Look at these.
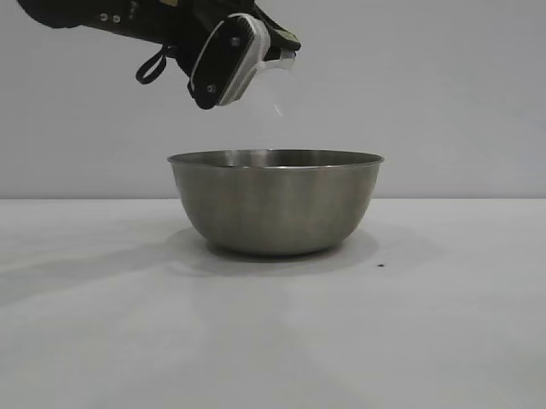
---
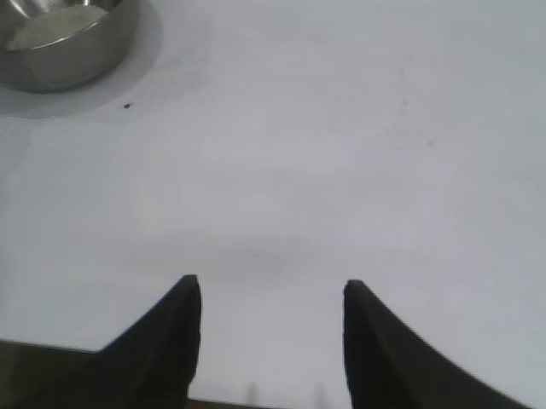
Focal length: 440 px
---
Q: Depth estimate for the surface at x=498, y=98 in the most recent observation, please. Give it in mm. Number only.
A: 402
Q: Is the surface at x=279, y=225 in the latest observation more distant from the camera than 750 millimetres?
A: No.
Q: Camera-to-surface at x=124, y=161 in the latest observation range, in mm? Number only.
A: 374
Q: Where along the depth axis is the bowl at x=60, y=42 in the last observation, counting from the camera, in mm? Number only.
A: 348
